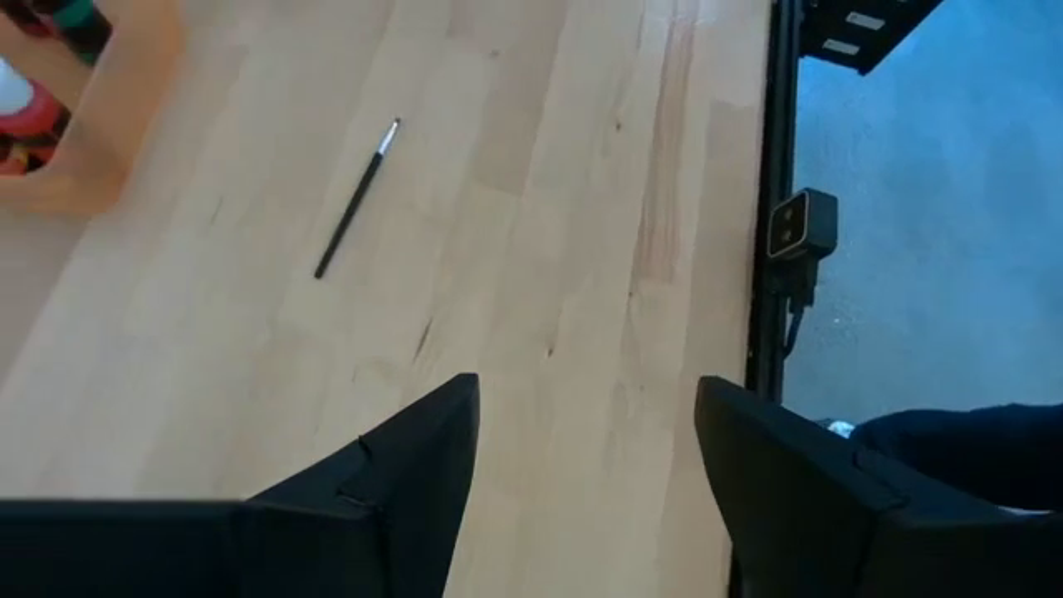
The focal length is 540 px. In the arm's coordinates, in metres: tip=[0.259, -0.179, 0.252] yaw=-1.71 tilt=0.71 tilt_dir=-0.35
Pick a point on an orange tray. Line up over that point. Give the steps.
Orange tray: at (112, 93)
Where the gripper would land: (481, 464)
Error right in the picture ≈ -0.247 m
Error up in the picture ≈ 0.221 m
Picture right, in the arm's axes = (cos(yaw), sin(yaw)) = (cos(-1.71), sin(-1.71)) = (-0.139, -0.990)
Picture up, in the arm's axes = (-sin(yaw), cos(yaw)) = (0.990, -0.139)
Move = error right × picture right + error up × picture up = -0.247 × (-0.139, -0.990) + 0.221 × (0.990, -0.139) = (0.253, 0.214) m
Goal = tip + move = (0.259, -0.179) + (0.253, 0.214) = (0.512, 0.035) m
Distance to move = √(0.253² + 0.214²) = 0.331 m
Lined up already (within 0.02 m)? 0.331 ≥ 0.02, so no
